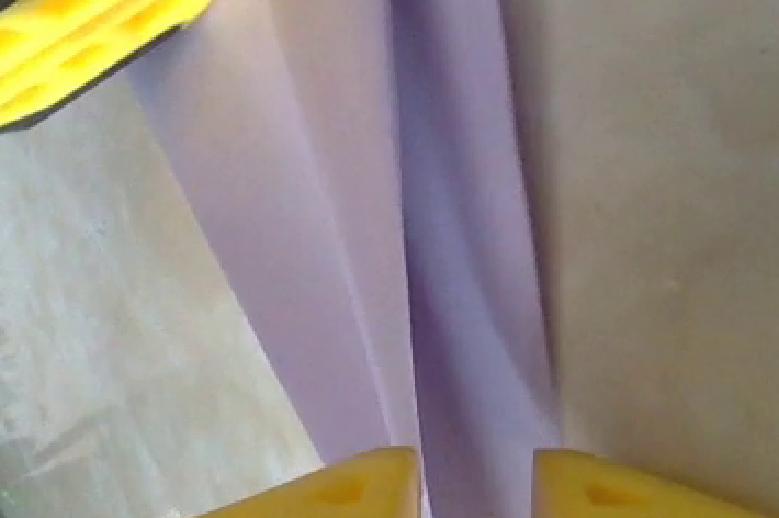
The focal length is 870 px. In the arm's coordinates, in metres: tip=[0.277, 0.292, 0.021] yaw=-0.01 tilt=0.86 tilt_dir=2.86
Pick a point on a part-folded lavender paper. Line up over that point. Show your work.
Part-folded lavender paper: at (332, 121)
Where the gripper would land: (546, 452)
Error right in the image ≈ -0.038 m
Error up in the image ≈ 0.034 m
Image right, in the arm's axes = (cos(yaw), sin(yaw)) = (cos(-0.01), sin(-0.01)) = (1.000, -0.010)
Image up, in the arm's axes = (-sin(yaw), cos(yaw)) = (0.010, 1.000)
Move = error right * image right + error up * image up = -0.038 * (1.000, -0.010) + 0.034 * (0.010, 1.000) = (-0.038, 0.034) m
New position = tip + move = (0.277, 0.292) + (-0.038, 0.034) = (0.239, 0.326) m
Distance to move = sqrt((-0.038)^2 + 0.034^2) = 0.051 m
Lined up before moving (within 0.02 m)? 0.051 >= 0.02, so no
